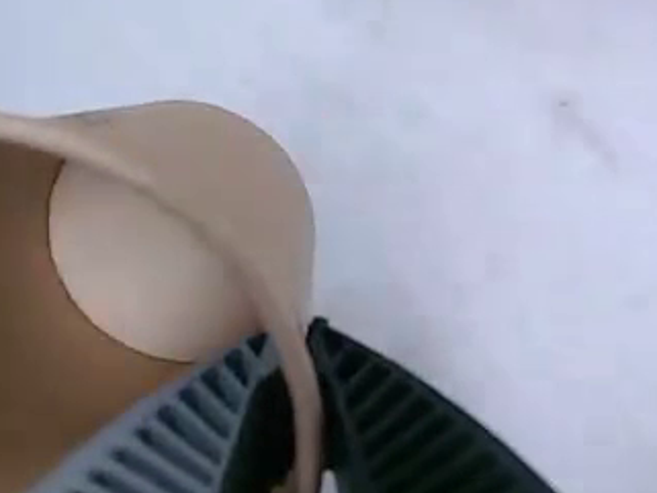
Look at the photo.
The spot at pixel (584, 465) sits 22.0cm from the camera.
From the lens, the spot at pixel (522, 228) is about 21.2cm away.
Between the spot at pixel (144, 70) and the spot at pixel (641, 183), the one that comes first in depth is the spot at pixel (641, 183).
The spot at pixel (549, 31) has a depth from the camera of 19.5cm.
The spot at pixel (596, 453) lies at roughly 21.7cm from the camera.
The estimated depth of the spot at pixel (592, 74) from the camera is 19.3cm.
